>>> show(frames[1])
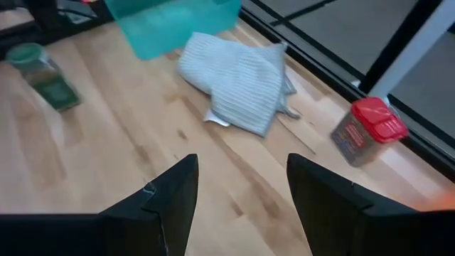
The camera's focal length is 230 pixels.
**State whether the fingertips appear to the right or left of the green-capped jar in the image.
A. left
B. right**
B

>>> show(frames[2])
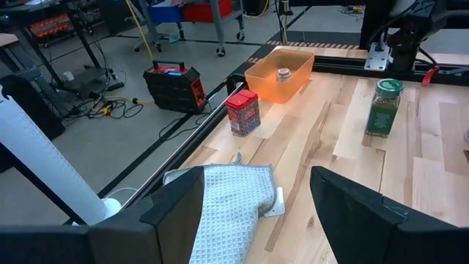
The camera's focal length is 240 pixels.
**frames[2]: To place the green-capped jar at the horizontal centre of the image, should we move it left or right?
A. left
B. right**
A

